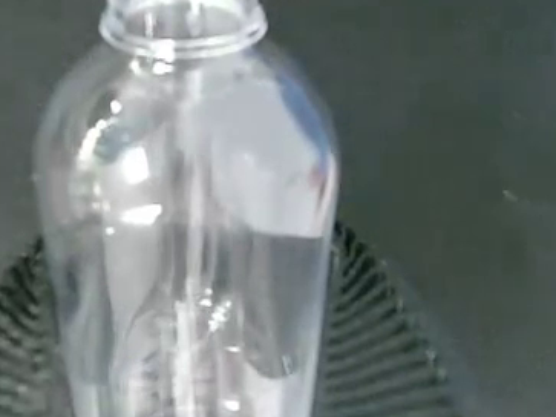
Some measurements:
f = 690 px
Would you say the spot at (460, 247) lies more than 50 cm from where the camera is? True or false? False.
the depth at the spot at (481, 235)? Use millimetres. 231
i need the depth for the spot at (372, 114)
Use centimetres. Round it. 22
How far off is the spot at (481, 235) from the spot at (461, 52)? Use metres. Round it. 0.06
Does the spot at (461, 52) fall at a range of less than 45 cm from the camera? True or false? True.
